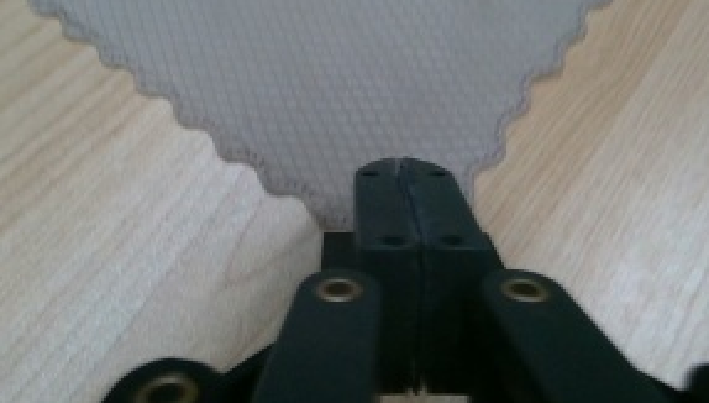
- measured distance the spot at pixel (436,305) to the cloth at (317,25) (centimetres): 8.7
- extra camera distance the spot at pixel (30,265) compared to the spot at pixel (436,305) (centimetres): 3.7
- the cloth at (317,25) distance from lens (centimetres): 13.7
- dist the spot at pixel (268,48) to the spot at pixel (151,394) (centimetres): 9.6
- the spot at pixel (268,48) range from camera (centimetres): 13.4
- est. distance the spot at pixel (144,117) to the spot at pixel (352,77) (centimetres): 5.1
